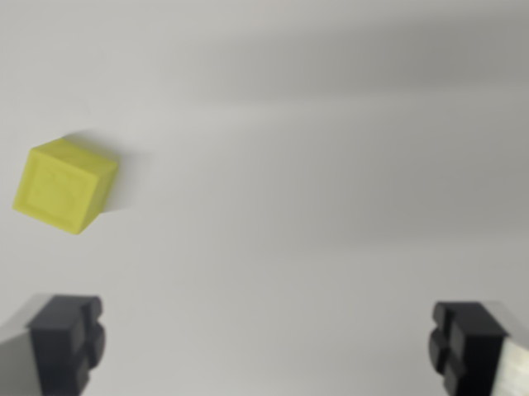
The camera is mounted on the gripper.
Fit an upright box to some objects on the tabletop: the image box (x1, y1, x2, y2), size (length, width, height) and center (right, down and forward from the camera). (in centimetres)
- yellow cube block: [13, 139, 118, 234]; [5.8, 5.6, 5.4]; [-16.2, -1.3, 35.6] cm

